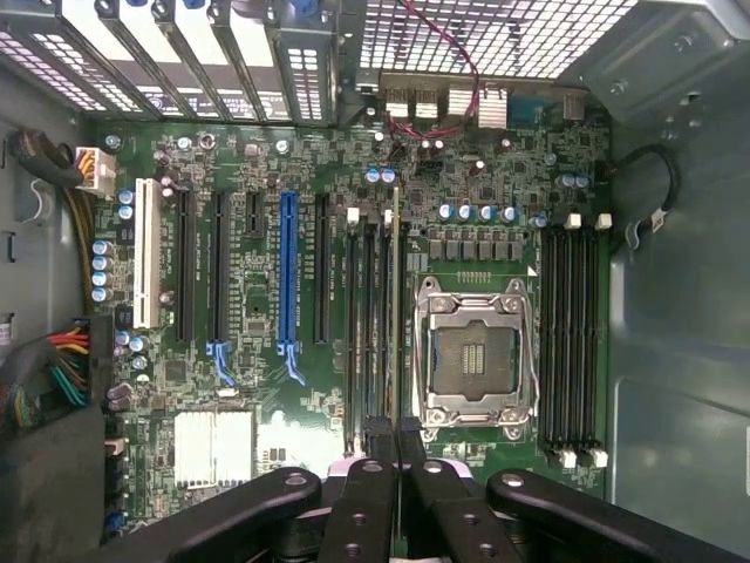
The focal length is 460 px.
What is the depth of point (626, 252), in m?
0.289
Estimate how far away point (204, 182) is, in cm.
27.9
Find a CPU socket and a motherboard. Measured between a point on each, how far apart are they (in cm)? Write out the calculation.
CPU socket: at (472, 358), depth ≈ 29.1 cm
Motherboard: at (300, 282), depth ≈ 28.4 cm
Difference across the image ≈ 11.7 cm
Depth difference = 29.1 − 28.4 = 0.7 cm
Total distance = √(difference across the image² + depth difference²) = √(11.7² + 0.7²) = 11.7 cm
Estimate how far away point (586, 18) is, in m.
0.196
